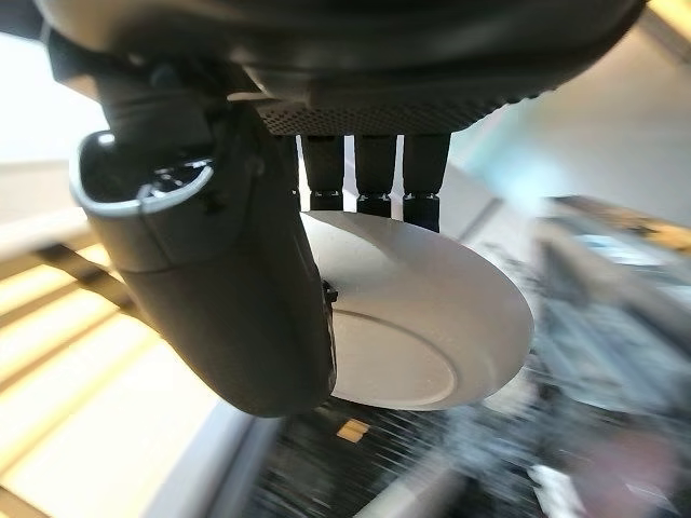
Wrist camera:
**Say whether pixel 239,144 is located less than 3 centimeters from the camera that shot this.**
nope

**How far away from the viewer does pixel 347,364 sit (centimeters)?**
14.3

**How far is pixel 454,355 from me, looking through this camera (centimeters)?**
11.9

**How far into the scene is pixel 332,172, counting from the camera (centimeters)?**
12.3

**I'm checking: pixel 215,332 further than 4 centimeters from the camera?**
yep

